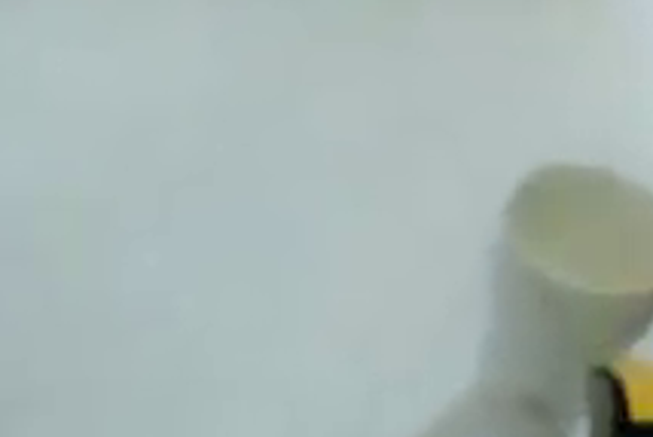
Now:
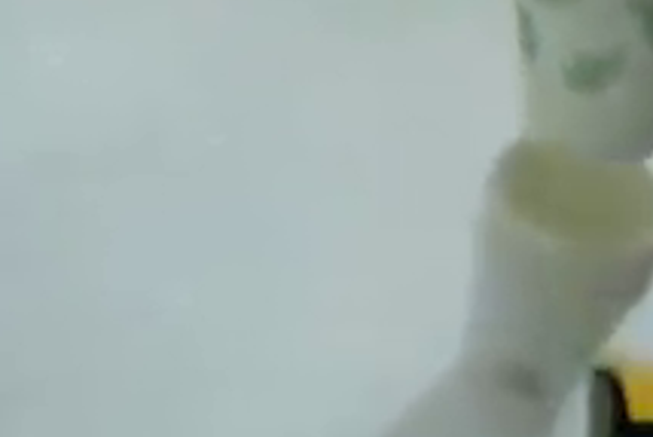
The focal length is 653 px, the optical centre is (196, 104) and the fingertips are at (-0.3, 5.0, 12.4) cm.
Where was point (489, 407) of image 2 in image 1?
[504, 433]
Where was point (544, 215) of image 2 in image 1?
[559, 252]
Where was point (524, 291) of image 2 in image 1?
[540, 324]
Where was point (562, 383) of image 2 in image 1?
[574, 408]
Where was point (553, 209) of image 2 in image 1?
[567, 247]
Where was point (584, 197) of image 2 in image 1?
[597, 235]
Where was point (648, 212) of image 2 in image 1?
out of view
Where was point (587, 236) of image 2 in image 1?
[600, 275]
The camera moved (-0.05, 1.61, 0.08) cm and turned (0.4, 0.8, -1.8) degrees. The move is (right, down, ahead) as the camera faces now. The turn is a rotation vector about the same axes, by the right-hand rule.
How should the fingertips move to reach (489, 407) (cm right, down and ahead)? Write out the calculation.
Same point in image 1: (504, 433)
Lens distortion: too large to triangulate
Depth ≈ 23.6 cm
Right of the camera ≈ 12.5 cm
Down from the camera ≈ 12.9 cm
From the fingertips = (right, down, depth) - fingertips = (12.5, 12.9, 23.6) - (-0.3, 5.0, 12.4) = (12.8, 7.9, 11.2) cm
Between the fingers? no
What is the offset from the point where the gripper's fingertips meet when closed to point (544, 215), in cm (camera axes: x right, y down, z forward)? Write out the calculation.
Same point in image 1: (559, 252)
Lens distortion: too large to triangulate
Depth ≈ 19.0 cm
Right of the camera ≈ 11.4 cm
Down from the camera ≈ 3.6 cm
From the fingertips = (right, down, depth) - fingertips = (11.4, 3.6, 19.0) - (-0.3, 5.0, 12.4) = (11.7, -1.4, 6.6) cm
Between the fingers? no
